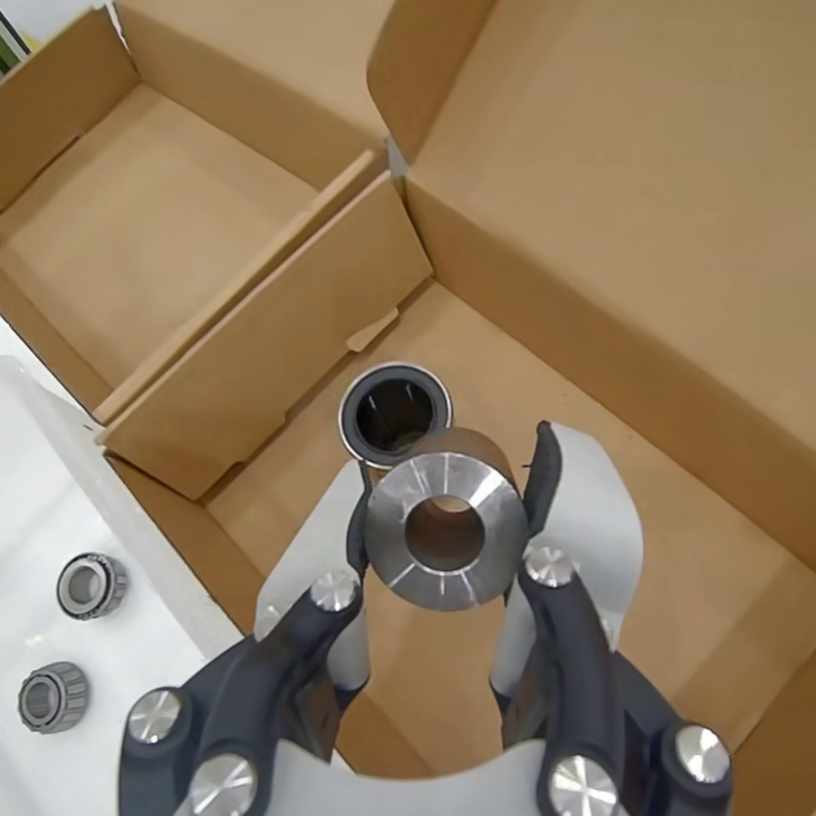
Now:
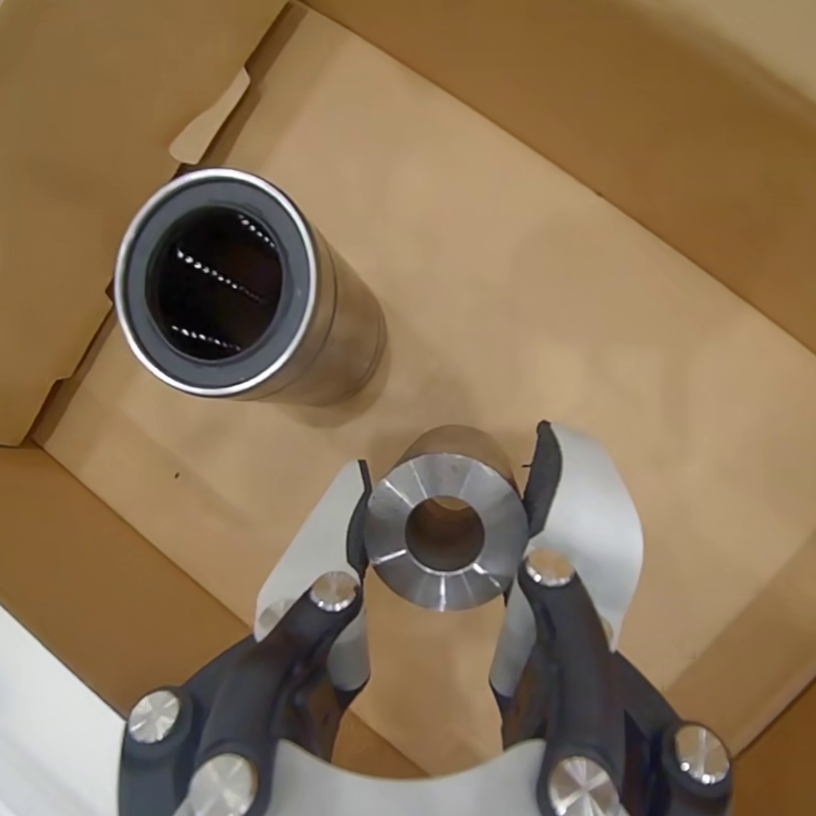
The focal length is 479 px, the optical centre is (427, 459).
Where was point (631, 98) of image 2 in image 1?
[612, 355]
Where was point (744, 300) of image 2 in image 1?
[683, 466]
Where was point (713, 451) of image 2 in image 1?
[667, 559]
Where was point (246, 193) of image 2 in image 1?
[417, 376]
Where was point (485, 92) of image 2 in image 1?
[535, 339]
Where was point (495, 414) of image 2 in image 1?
hidden
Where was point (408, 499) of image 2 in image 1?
moved
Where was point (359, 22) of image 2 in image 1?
[467, 294]
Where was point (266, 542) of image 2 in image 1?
hidden
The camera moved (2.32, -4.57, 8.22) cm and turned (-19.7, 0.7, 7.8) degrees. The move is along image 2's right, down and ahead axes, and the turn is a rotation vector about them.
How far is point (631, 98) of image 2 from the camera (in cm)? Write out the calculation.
Same point in image 1: (612, 355)
Lens distortion: too large to triangulate
Depth ≈ 10.8 cm
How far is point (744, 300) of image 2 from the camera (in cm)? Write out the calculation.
Same point in image 1: (683, 466)
Lens distortion: too large to triangulate
Depth ≈ 14.6 cm
